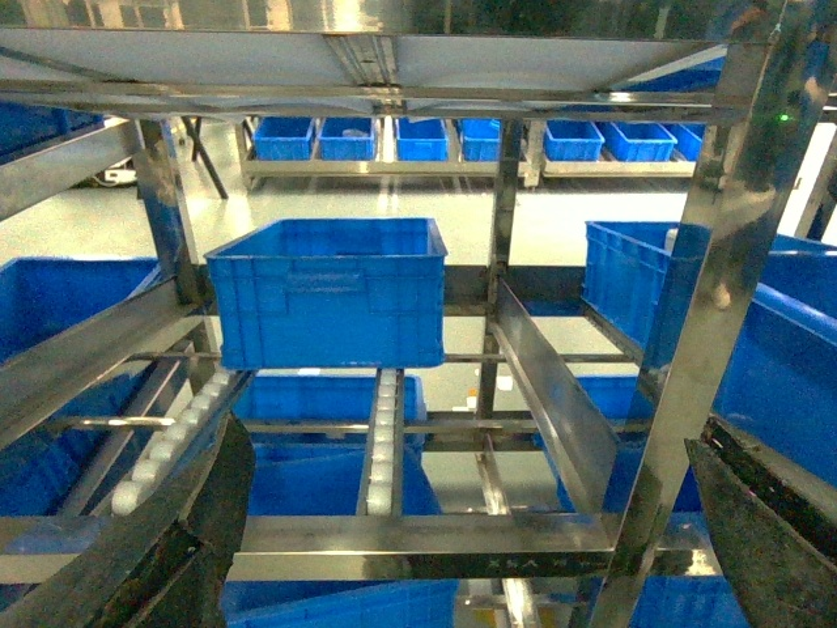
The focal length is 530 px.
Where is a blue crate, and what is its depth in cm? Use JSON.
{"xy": [315, 293], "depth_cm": 70.1}
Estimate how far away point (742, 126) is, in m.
0.270
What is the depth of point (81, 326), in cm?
76.7
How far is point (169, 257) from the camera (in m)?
1.054
